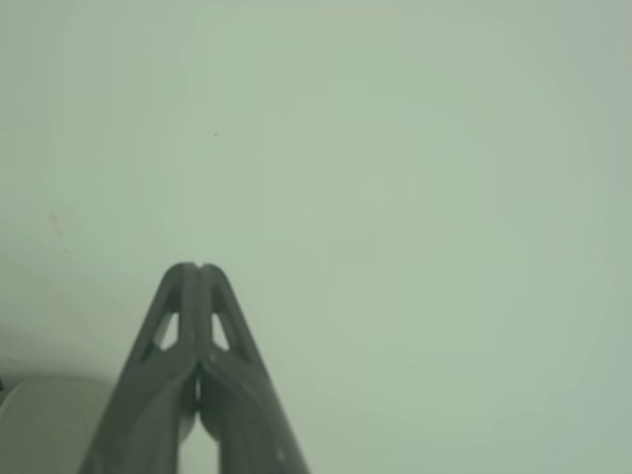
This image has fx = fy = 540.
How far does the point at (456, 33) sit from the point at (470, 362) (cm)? 43.9 centimetres.
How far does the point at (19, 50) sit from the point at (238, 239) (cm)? 33.9 centimetres.
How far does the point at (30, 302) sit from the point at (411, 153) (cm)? 54.8 centimetres.
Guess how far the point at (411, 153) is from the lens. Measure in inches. 25.1 inches.
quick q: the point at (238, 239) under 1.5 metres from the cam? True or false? True.
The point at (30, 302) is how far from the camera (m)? 0.702 metres.
